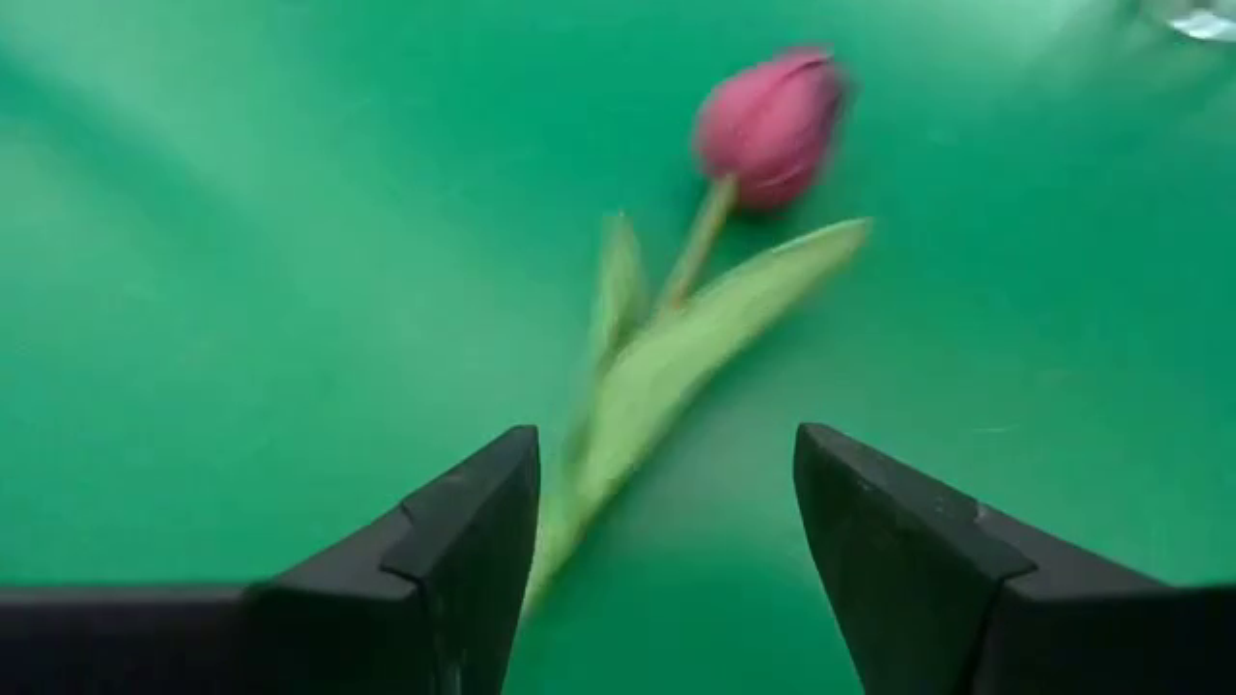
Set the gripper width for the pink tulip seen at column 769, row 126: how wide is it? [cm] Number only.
4.0
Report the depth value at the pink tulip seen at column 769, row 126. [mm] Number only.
166
